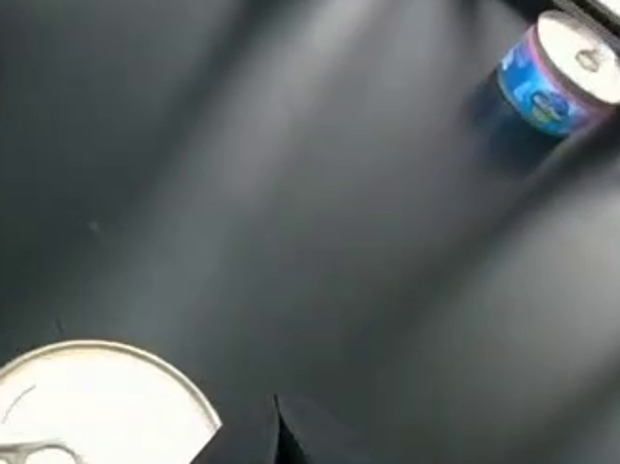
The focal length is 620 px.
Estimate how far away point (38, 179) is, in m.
0.263
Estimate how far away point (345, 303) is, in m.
0.302
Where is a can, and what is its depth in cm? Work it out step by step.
Position in the image: (563, 73)
Edges: (523, 39), (602, 118)
Size in pixels = √((602 - 523)² + (118 - 39)²) = 112 px
Real size ≈ 8.0 cm
Distance from the camera = focal length · real size / size in pixels = 620 · 8.0 / 112 = 44.3 cm
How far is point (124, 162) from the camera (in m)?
0.285
